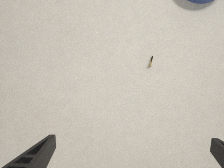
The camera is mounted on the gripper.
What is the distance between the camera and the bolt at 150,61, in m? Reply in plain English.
The bolt at 150,61 has a depth from the camera of 0.345 metres.
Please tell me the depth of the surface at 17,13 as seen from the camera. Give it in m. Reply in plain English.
The distance from the camera to the surface at 17,13 is 0.354 metres.
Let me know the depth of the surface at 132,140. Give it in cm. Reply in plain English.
The range from the camera to the surface at 132,140 is 35.3 centimetres.
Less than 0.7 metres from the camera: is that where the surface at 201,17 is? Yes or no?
yes
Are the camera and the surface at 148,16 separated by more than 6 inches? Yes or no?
yes
